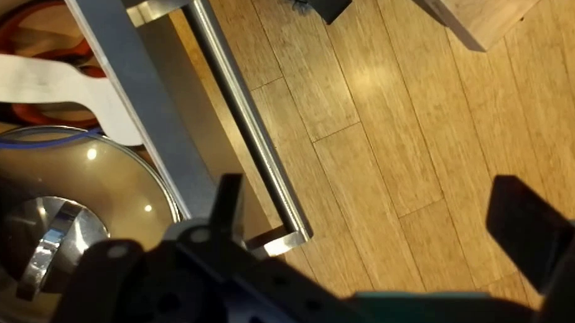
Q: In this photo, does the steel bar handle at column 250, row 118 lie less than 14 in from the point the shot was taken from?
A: Yes
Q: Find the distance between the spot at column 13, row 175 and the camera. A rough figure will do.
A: About 13 in
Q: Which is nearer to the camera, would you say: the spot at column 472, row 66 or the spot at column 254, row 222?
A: The spot at column 254, row 222
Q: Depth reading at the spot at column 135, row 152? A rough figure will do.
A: About 14 in
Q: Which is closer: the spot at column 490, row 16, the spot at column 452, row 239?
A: The spot at column 490, row 16
